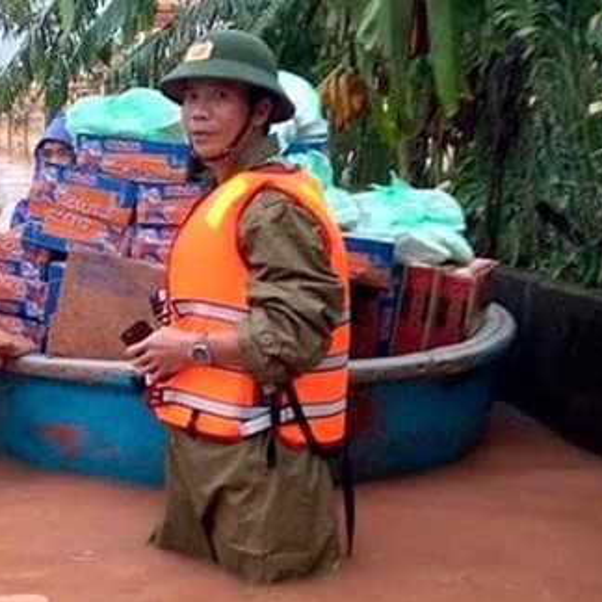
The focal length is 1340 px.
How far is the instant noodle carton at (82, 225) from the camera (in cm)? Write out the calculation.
Edges: (27, 220), (127, 244)
True size ~ 38.3 cm
Size in the image = sqrt((127 - 27)**2 + (244 - 220)**2) = 103 px
Depth = focal length * true size / size in the image = 1340 * 38.3 / 103 = 498.3 cm
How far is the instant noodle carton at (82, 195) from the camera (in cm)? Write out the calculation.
Edges: (33, 181), (135, 206)
True size ~ 38.6 cm
Size in the image = sqrt((135 - 33)**2 + (206 - 181)**2) = 105 px
Depth = focal length * true size / size in the image = 1340 * 38.6 / 105 = 492.6 cm
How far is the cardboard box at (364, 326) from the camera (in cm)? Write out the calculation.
Edges: (366, 286), (364, 358)
True size ~ 27.9 cm
Size in the image = sqrt((366 - 364)**2 + (358 - 286)**2) = 72 px
Depth = focal length * true size / size in the image = 1340 * 27.9 / 72 = 519.2 cm
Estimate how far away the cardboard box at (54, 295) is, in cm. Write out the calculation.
Edges: (59, 260), (46, 322)
True size ~ 23.7 cm
Size in the image = sqrt((59 - 46)**2 + (322 - 260)**2) = 63 px
Depth = focal length * true size / size in the image = 1340 * 23.7 / 63 = 504.1 cm
